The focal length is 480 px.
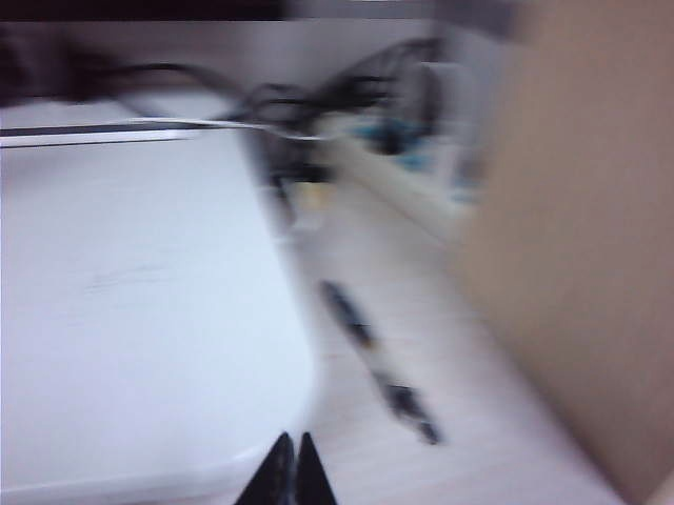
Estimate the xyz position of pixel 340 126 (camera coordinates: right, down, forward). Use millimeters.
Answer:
(-3, -138, 533)

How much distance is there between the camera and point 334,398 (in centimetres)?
27.7

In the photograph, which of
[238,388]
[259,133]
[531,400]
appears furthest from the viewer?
[259,133]

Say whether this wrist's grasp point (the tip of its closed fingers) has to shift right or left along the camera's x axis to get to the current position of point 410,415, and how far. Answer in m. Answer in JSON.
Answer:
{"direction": "right", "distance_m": 0.047}

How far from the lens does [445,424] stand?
268 mm

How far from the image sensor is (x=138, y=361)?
0.703 feet

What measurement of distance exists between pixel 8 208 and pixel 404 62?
0.46m

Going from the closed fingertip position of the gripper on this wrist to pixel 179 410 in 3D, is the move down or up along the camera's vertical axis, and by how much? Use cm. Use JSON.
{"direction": "down", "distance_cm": 2.8}

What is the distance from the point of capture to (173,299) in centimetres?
24.9

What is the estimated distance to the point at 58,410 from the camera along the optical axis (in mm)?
192

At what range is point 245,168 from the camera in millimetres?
382

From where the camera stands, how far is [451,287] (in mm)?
366

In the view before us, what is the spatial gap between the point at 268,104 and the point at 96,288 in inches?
14.06

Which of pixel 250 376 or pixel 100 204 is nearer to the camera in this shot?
pixel 250 376

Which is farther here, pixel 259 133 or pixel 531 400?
pixel 259 133

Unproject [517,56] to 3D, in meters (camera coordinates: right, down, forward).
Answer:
(0.101, -0.112, 0.278)

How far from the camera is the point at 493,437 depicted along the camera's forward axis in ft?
0.86

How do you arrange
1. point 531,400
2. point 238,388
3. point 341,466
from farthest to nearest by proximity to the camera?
1. point 531,400
2. point 341,466
3. point 238,388

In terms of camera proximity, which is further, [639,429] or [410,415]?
[410,415]

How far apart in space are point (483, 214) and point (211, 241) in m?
0.18

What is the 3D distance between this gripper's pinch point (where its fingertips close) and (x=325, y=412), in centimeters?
18.1

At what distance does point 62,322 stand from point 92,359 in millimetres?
32

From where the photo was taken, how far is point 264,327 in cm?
23.7

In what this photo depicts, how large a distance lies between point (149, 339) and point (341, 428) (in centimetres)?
11.1

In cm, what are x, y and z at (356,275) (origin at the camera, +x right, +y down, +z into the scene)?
(1.1, 1.9, 37.4)

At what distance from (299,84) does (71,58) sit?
244 millimetres

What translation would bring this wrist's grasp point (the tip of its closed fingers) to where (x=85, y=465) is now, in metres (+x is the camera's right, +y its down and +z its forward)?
(-0.084, 0.041, 0.079)
